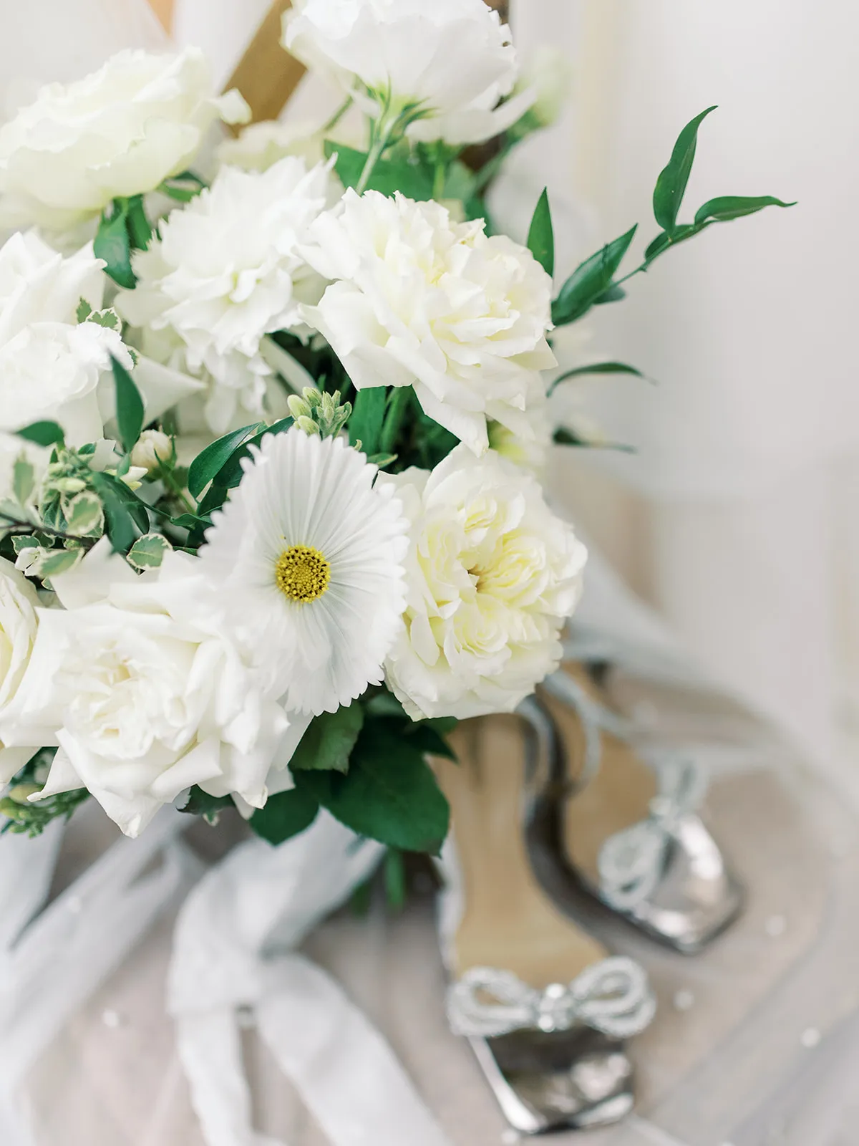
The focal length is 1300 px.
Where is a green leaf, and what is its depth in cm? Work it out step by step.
Position in the image: (384, 792)
Opposite edges: (299, 771), (447, 831)
Apparent size = sqrt((447 - 299)^2 + (831 - 771)^2) = 160 px
Physical size: about 5.0 cm
Depth = focal length * physical size / apparent size = 1300 * 5.0 / 160 = 40.6 cm
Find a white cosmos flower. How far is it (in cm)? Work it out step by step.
Position in the image: (313, 569)
Opposite edges: (295, 429), (331, 710)
Apparent size = sqrt((331 - 295)^2 + (710 - 429)^2) = 283 px
Physical size: about 7.2 cm
Depth = focal length * physical size / apparent size = 1300 * 7.2 / 283 = 33.1 cm
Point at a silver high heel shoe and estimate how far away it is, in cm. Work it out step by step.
Position in the image: (530, 943)
Opposite edges: (474, 720), (574, 1126)
Apparent size = sqrt((574 - 474)^2 + (1126 - 720)^2) = 418 px
Physical size: about 16.5 cm
Depth = focal length * physical size / apparent size = 1300 * 16.5 / 418 = 51.3 cm
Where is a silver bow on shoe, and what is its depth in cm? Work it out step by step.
Position in the image: (553, 1005)
Opposite edges: (448, 1008), (654, 998)
Apparent size = sqrt((654 - 448)^2 + (1008 - 998)^2) = 206 px
Physical size: about 7.9 cm
Depth = focal length * physical size / apparent size = 1300 * 7.9 / 206 = 49.9 cm
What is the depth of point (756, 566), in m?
0.698
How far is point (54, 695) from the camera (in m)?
0.329
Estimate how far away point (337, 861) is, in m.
0.507
